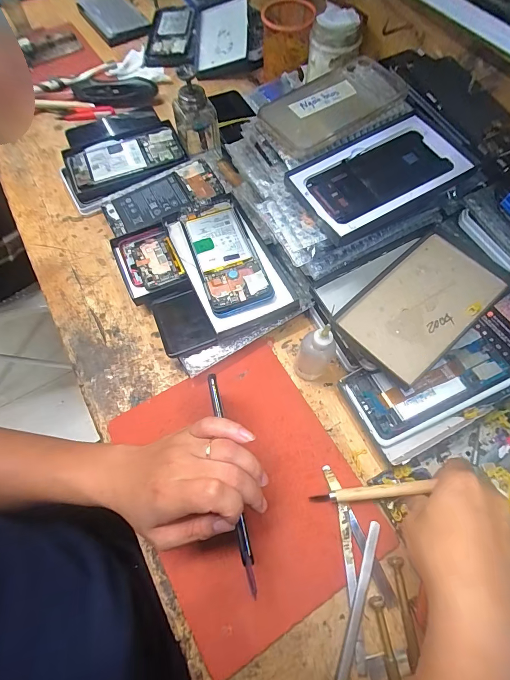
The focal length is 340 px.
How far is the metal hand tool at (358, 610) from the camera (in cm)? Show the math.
Edges: (376, 521), (342, 679)
Physical span parallel to the image plane ~ 14.9 cm
Apparent span = sqrt((376 - 342)**2 + (679 - 521)**2) = 162 px
Distance = focal length * physical span / apparent span = 340 * 14.9 / 162 = 31.3 cm
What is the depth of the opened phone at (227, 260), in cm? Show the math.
Edges: (210, 208), (248, 309)
Physical span parallel to the image plane ~ 13.2 cm
Apparent span = sqrt((248 - 210)**2 + (309 - 208)**2) = 108 px
Distance = focal length * physical span / apparent span = 340 * 13.2 / 108 = 41.6 cm
